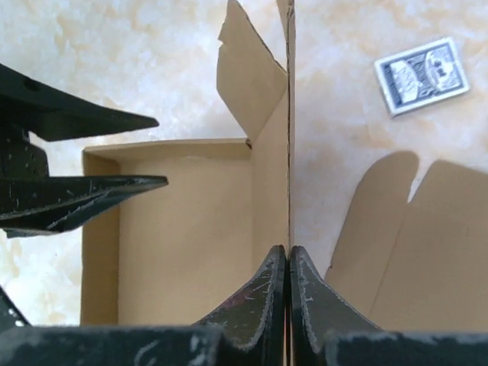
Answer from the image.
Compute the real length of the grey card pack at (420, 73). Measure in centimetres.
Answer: Around 9.2 centimetres, longest side.
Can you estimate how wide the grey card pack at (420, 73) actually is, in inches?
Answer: I'd estimate 2.5 inches.
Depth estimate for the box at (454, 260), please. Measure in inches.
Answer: Roughly 16.7 inches from the viewpoint.
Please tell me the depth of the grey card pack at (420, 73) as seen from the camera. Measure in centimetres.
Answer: About 42.4 centimetres from the camera.
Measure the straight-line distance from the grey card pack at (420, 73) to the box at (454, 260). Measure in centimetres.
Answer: They're about 21.2 centimetres apart.
